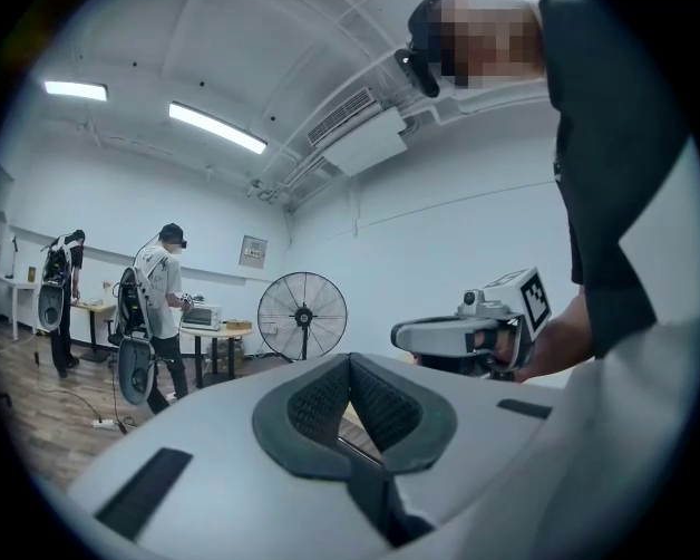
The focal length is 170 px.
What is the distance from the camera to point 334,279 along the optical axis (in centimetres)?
239.3

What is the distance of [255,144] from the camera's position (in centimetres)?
146.2

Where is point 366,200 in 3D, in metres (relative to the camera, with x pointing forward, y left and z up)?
(2.182, -0.224, 1.102)

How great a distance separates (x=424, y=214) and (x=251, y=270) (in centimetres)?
300.7

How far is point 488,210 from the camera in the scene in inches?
46.33

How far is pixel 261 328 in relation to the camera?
1.327 meters

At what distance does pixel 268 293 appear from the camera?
1.372 meters

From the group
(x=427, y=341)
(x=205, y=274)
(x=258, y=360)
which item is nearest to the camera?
(x=427, y=341)

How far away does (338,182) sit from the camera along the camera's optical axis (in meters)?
2.637

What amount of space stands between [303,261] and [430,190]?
2330mm

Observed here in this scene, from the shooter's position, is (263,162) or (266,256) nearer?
(263,162)

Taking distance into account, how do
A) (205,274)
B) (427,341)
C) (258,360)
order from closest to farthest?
(427,341), (205,274), (258,360)

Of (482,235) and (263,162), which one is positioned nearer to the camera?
(482,235)

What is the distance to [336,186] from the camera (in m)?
2.674

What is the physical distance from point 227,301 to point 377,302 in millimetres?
2614

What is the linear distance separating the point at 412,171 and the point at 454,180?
1.761ft

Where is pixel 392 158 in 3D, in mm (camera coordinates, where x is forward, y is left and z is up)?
(1938, -582, 1632)

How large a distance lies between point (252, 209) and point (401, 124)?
296.0cm

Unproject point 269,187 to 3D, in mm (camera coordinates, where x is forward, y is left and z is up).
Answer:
(2782, 1541, 1754)

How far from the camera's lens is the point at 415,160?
5.628ft

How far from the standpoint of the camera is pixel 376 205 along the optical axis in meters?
2.052

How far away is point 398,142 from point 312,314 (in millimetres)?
2046

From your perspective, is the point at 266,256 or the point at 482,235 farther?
the point at 266,256
